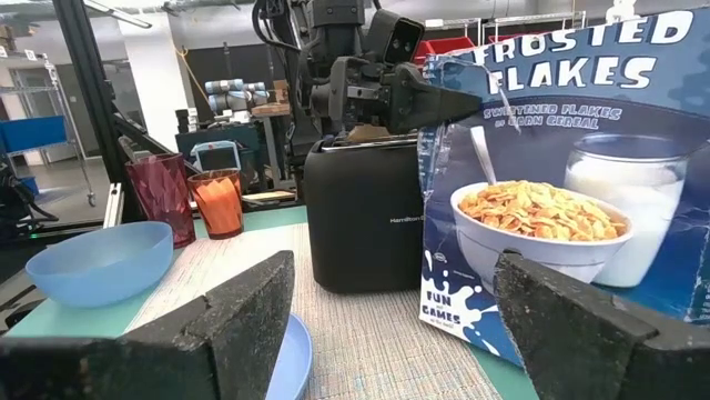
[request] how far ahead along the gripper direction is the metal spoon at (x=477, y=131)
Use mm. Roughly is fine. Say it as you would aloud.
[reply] two hundred twelve millimetres
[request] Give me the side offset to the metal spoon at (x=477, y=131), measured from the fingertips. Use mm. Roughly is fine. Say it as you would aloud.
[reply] right: ninety-three millimetres
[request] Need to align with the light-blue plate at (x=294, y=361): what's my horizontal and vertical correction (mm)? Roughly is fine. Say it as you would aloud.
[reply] left: sixty-six millimetres; down: one hundred ninety-two millimetres
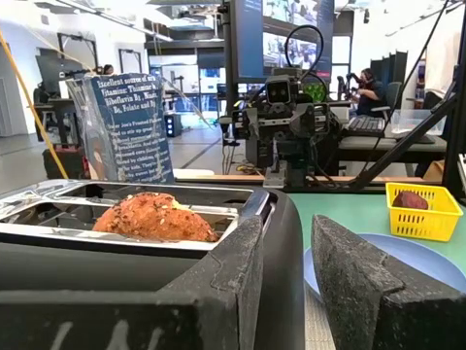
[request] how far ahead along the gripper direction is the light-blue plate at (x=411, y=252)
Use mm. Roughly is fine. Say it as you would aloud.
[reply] two hundred ninety-seven millimetres
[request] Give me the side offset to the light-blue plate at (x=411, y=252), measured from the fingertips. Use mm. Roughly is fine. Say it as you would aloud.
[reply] right: two hundred seven millimetres
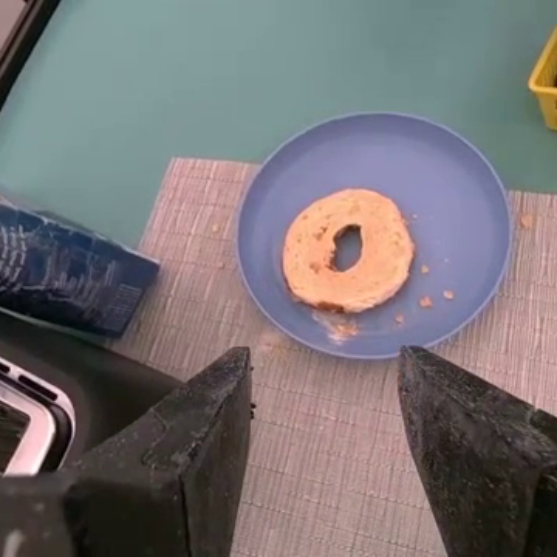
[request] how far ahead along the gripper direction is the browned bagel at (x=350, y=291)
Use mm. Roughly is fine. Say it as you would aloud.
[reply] two hundred thirty millimetres
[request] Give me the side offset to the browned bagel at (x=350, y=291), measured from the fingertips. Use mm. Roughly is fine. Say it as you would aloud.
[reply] right: thirty-one millimetres
